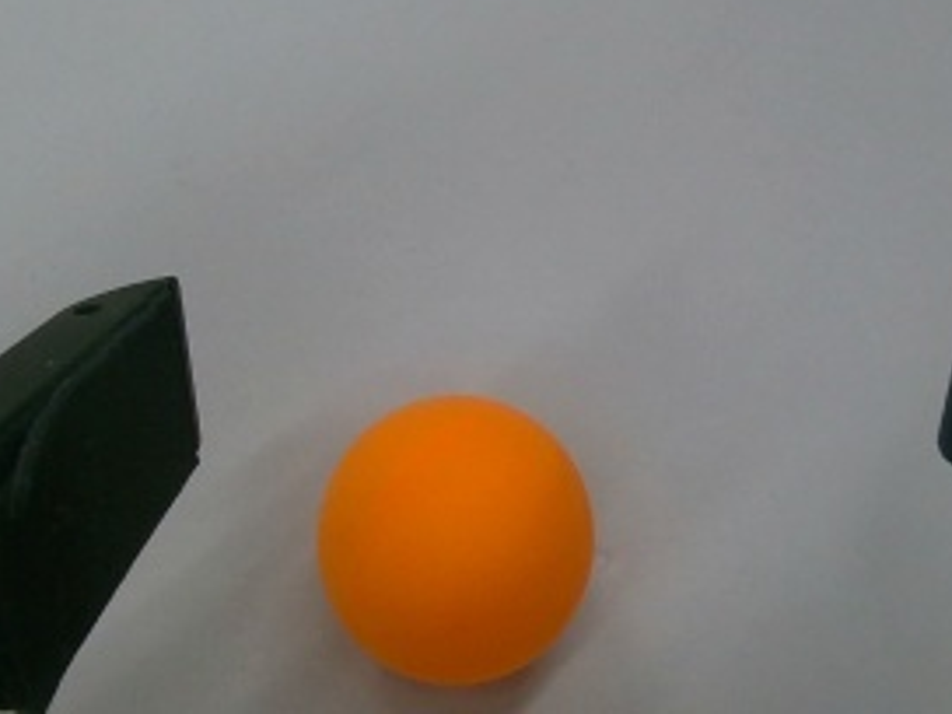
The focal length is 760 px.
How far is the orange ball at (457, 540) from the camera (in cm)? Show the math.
Physical size ≈ 3.8 cm
Edges: (320, 540), (593, 540)
Apparent size = 593 - 320 = 273 px
Depth = focal length × physical size / apparent size = 760 × 3.8 / 273 = 10.6 cm
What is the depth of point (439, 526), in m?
0.099
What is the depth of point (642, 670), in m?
0.125
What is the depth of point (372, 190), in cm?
17.2
